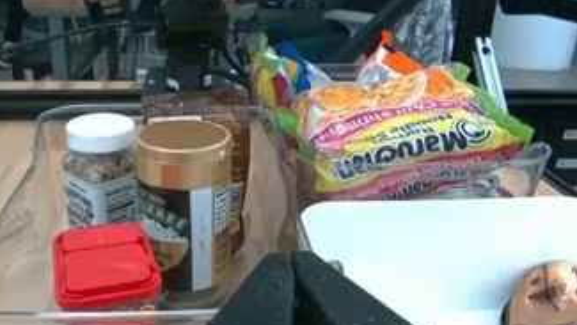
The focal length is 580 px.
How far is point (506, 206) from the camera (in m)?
0.334
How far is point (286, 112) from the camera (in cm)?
42.8
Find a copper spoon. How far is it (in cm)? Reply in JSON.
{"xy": [553, 293], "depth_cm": 33.4}
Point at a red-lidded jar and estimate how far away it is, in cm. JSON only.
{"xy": [107, 272], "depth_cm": 26.9}
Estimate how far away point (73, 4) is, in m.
1.908
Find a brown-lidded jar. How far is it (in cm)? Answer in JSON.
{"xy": [181, 146], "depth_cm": 35.6}
